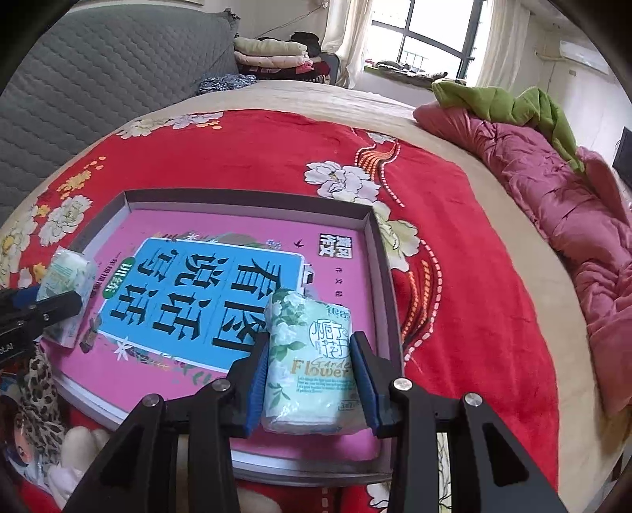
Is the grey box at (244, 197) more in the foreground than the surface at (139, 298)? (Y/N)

N

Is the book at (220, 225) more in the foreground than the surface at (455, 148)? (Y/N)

Y

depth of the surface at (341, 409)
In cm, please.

About 9.1 cm.

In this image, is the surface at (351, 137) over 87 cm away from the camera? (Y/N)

N

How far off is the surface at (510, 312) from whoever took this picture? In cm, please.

Estimated at 19.5 cm.

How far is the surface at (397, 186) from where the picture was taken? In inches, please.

Somewhere near 12.2 in.

